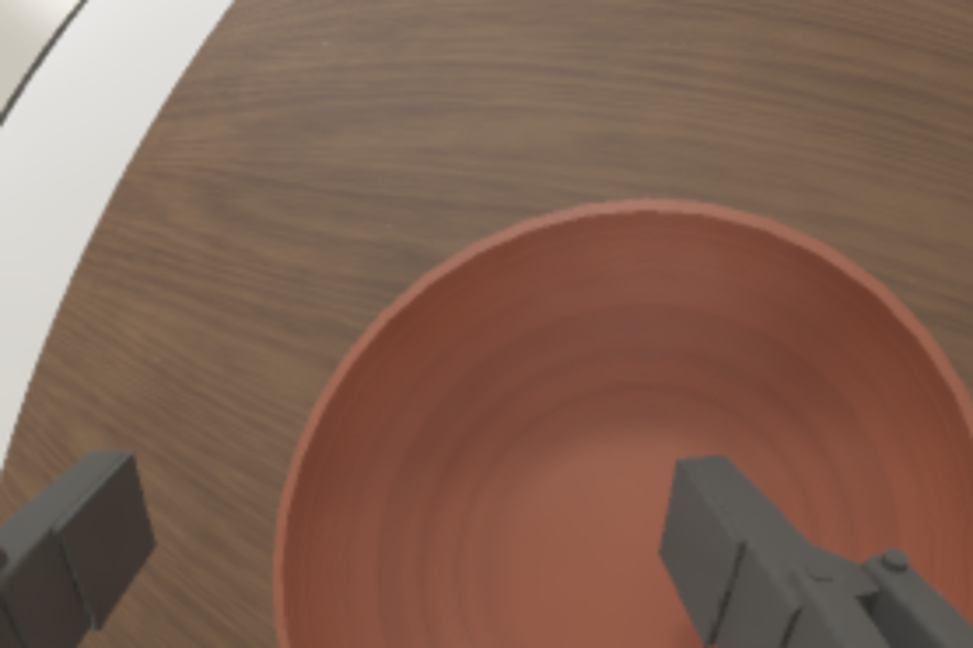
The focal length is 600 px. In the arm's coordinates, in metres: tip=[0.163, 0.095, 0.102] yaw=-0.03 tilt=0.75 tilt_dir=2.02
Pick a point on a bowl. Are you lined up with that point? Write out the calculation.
Bowl: pixel (537, 569)
Going straight down, the gripper lands at: (477, 525)
Gap right in the image ≈ 0.016 m
Gap up in the image ≈ -0.012 m
Image right, in the arm's axes = (cos(yaw), sin(yaw)) = (cos(-0.03), sin(-0.03)) = (1.000, -0.030)
Image up, in the arm's axes = (-sin(yaw), cos(yaw)) = (0.030, 1.000)
Move = gap right * image right + gap up * image up = 0.016 * (1.000, -0.030) + (-0.012) * (0.030, 1.000) = (0.016, -0.012) m
New position = tip + move = (0.163, 0.095) + (0.016, -0.012) = (0.179, 0.083) m
Distance to move = sqrt(0.016^2 + (-0.012)^2) = 0.02000 m
Lined up (within 0.02 m)? 0.02000 >= 0.02, so no
